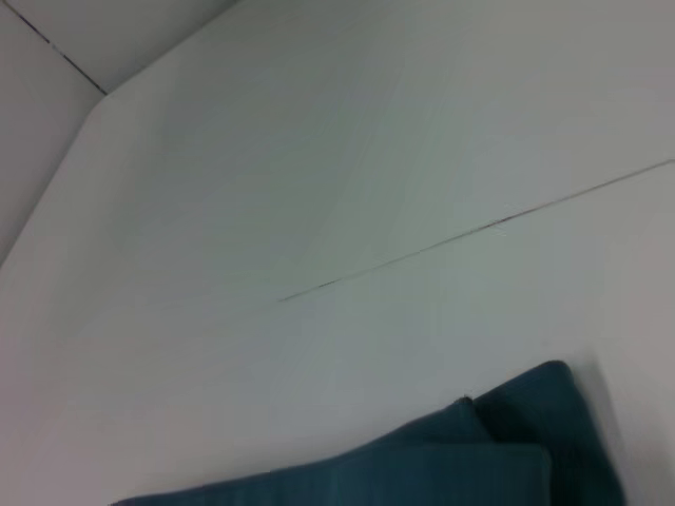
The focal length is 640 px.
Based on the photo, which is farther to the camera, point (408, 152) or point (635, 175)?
point (408, 152)

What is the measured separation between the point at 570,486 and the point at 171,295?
35.7 centimetres

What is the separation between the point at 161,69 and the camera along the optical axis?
94.2 cm

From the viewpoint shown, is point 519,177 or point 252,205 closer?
point 519,177

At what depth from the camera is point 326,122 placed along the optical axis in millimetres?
518

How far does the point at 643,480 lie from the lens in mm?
218

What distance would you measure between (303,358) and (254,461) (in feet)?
0.198

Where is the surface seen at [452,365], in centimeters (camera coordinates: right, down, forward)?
(5.1, 5.1, 29.5)

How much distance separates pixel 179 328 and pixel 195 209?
146 mm

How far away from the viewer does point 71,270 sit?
2.251ft

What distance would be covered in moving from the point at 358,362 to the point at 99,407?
241 mm

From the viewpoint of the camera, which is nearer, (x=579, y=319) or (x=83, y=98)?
(x=579, y=319)

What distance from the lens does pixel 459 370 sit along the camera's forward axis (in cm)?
29.2

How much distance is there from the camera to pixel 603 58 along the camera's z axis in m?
0.358

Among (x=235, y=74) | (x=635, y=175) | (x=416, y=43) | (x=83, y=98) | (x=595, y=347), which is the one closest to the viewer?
(x=595, y=347)

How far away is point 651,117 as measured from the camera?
1.020 ft

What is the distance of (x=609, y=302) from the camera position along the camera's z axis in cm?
26.5

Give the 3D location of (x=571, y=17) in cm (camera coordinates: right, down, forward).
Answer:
(14.1, -14.7, 39.9)

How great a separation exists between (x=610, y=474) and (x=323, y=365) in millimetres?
163

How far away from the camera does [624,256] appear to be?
10.77 inches

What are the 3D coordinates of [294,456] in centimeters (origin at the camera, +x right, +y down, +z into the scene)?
(-2.4, 10.2, 32.3)

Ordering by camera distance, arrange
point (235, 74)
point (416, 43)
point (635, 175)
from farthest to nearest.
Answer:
point (235, 74) > point (416, 43) > point (635, 175)

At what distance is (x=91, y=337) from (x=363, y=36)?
35.6 cm
